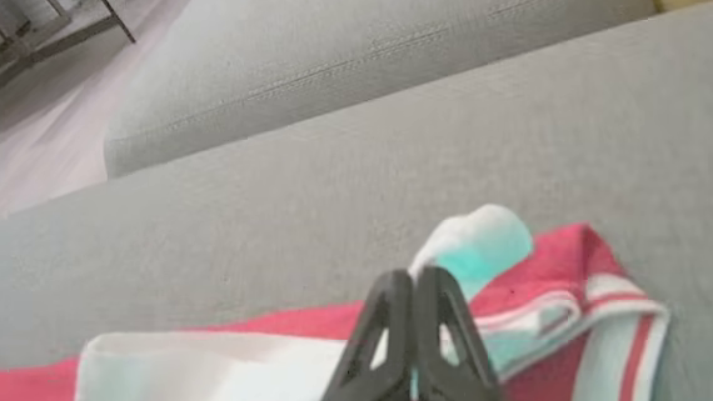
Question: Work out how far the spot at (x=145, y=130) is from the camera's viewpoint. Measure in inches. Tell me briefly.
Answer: Maybe 25 in.

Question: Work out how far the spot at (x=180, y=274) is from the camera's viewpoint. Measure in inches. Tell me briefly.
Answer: Maybe 12 in.

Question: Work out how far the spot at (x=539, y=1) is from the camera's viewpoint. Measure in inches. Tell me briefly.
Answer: Maybe 20 in.

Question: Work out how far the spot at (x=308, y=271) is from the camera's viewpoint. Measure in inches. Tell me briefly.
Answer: Maybe 10 in.

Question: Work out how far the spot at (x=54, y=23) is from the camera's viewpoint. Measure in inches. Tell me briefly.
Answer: Maybe 123 in.

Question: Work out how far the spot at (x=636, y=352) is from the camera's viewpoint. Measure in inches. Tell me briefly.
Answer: Maybe 7 in.

